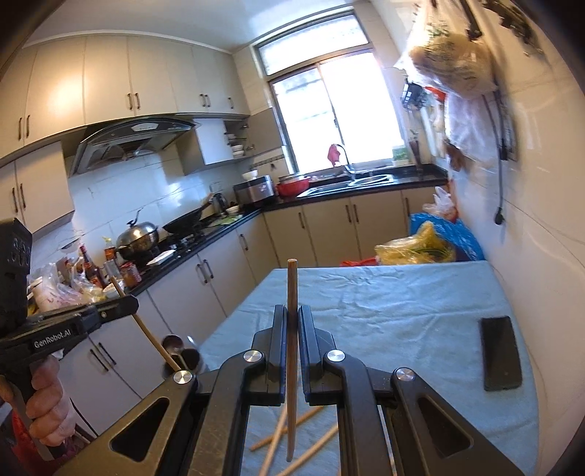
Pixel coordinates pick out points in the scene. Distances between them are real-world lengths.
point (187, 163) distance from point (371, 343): 1.87 m
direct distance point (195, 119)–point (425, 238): 1.77 m
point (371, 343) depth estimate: 0.38 m
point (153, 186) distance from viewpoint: 1.46 m
